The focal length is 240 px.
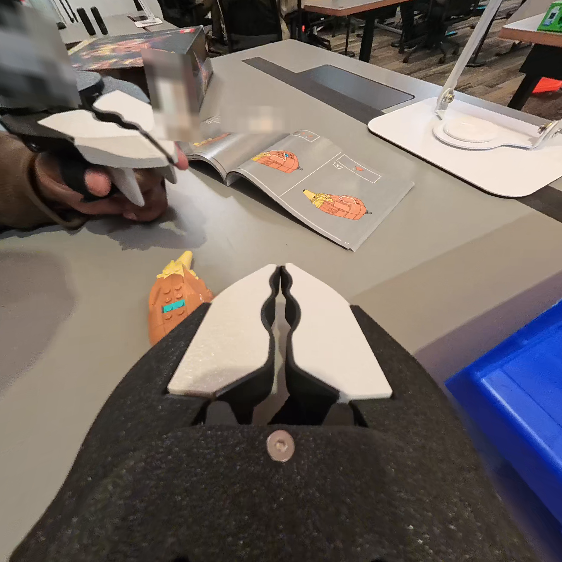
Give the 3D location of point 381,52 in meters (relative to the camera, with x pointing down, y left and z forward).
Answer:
(-3.097, -1.367, 3.197)

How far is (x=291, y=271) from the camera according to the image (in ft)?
0.39

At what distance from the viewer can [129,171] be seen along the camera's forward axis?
16.7 centimetres

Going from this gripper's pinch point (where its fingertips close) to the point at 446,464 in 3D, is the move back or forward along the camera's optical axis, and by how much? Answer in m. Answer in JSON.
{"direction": "back", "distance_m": 0.093}

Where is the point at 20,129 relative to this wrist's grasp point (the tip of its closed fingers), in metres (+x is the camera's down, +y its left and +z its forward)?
(-0.090, 0.169, 0.009)

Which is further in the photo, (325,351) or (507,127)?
(507,127)

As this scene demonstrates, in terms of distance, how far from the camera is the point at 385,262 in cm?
21.2

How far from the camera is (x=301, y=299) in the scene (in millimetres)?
99

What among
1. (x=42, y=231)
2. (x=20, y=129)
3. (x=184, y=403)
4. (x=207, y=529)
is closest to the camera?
(x=207, y=529)

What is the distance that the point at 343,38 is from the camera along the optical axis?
11.926 ft

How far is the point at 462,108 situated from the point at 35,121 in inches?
19.92

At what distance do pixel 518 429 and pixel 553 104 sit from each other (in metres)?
3.38

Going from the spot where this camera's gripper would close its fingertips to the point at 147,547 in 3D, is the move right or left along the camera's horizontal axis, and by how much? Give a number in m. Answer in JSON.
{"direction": "left", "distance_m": 0.021}

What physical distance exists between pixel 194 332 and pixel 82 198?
232 mm

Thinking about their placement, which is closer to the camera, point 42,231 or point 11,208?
point 11,208

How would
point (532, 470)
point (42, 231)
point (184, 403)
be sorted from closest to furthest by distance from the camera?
point (184, 403), point (532, 470), point (42, 231)

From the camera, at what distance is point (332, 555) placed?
3.7cm

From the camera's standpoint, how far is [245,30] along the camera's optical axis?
69.69 inches

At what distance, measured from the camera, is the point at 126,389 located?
0.209 ft

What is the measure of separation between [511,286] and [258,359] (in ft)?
0.74

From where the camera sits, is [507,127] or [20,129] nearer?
[20,129]

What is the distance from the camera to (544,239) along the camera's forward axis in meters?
0.21

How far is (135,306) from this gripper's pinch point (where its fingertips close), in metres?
0.14

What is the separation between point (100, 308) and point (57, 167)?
124 millimetres

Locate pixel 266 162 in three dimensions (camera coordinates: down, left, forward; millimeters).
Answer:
(-137, 17, 271)

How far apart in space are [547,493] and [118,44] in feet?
2.54

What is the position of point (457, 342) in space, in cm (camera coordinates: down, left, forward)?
(4.4, -12.5, 16.7)
